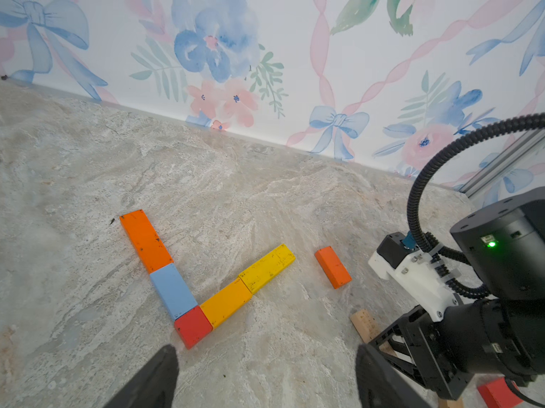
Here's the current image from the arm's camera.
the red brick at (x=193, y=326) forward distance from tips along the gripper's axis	5 in
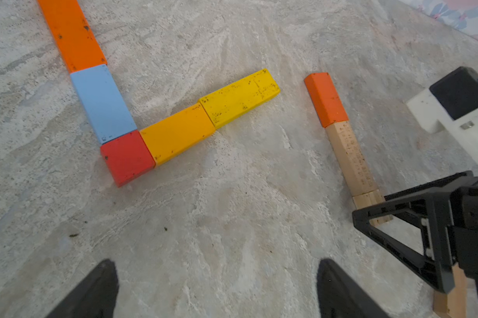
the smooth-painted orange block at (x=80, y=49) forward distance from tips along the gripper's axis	6 in
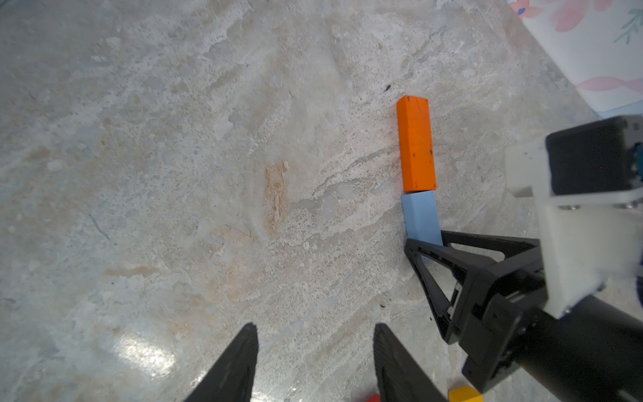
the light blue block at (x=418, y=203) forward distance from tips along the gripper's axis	5 in
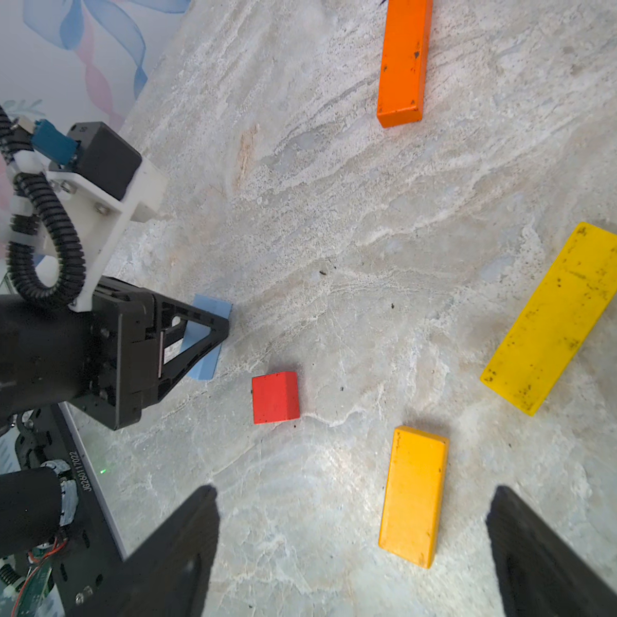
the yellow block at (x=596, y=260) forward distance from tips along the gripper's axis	4 in
